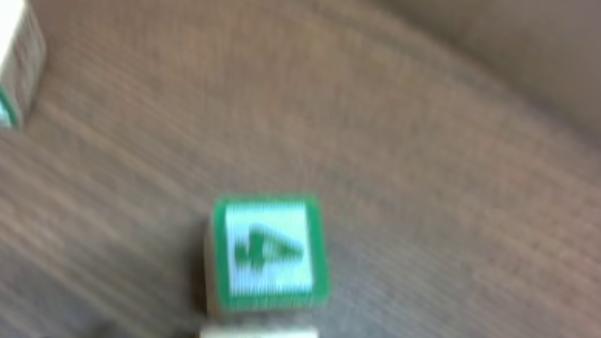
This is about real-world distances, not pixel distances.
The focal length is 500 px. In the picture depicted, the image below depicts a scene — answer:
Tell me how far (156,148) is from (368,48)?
0.096 m

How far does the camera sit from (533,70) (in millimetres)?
210

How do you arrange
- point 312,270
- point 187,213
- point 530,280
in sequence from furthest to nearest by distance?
1. point 530,280
2. point 187,213
3. point 312,270

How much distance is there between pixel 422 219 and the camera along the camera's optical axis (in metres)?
0.183

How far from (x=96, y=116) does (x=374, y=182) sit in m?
0.101

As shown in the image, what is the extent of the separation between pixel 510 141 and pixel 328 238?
0.291 ft

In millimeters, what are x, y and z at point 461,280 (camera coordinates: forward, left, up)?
(177, -55, -39)

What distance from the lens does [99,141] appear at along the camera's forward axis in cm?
16.5

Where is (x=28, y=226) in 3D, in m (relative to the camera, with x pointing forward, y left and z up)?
(0.149, 0.085, -0.018)

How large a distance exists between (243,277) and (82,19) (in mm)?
121

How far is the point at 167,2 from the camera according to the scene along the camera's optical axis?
195 millimetres

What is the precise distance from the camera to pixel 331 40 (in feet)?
0.674

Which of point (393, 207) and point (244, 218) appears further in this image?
point (393, 207)

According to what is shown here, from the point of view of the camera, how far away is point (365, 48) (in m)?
0.208

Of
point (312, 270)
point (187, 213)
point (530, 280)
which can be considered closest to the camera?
point (312, 270)

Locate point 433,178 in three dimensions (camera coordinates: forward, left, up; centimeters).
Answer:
(19.1, -4.9, -0.4)

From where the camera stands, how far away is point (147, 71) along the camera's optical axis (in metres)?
0.181

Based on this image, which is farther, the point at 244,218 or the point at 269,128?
the point at 269,128

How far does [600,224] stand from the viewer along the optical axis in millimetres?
200

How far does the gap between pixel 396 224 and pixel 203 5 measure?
0.113 meters

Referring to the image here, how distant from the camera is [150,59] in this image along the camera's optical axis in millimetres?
183

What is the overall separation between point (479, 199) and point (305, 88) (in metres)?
0.077
